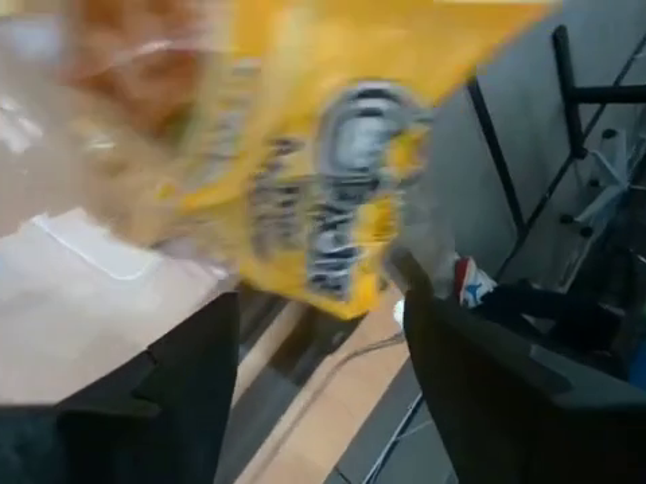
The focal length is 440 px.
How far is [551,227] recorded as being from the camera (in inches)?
102.68

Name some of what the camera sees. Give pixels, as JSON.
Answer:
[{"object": "blurred yellow packet", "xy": [322, 175]}]

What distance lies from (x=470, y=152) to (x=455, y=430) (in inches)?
76.70

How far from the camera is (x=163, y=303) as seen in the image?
0.205m

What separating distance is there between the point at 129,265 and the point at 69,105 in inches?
2.80

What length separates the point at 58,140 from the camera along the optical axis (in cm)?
15.8

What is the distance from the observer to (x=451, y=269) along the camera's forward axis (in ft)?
6.220

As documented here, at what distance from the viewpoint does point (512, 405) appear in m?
0.068

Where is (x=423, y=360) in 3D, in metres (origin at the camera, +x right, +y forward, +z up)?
(0.021, 0.097, -0.026)

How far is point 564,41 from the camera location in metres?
2.209

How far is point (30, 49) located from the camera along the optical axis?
14.6 centimetres

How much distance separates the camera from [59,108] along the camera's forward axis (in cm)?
15.6

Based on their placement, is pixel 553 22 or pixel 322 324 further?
pixel 553 22

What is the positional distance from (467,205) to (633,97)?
1050mm

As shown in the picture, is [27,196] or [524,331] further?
[524,331]

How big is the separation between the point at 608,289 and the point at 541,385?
316.5cm

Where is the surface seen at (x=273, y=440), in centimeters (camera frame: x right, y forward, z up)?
(-3.1, 27.3, -12.5)

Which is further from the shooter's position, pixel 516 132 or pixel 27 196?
pixel 516 132
